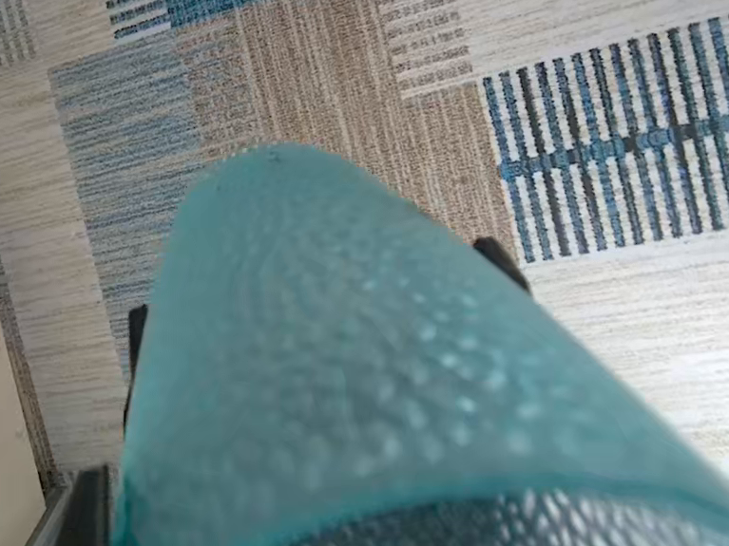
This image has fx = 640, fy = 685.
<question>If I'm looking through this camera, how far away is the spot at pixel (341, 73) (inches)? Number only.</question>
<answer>24.2</answer>
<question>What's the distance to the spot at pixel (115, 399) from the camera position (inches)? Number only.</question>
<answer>27.1</answer>
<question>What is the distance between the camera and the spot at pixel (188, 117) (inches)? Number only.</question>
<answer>24.3</answer>
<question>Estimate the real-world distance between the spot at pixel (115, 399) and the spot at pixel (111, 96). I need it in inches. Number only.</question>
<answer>12.3</answer>
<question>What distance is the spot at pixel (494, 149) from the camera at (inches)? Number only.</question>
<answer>25.3</answer>
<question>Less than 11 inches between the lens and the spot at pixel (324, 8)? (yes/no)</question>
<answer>no</answer>
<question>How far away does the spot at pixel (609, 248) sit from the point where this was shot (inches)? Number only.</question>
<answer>26.4</answer>
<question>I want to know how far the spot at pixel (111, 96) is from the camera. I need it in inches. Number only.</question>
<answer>23.9</answer>
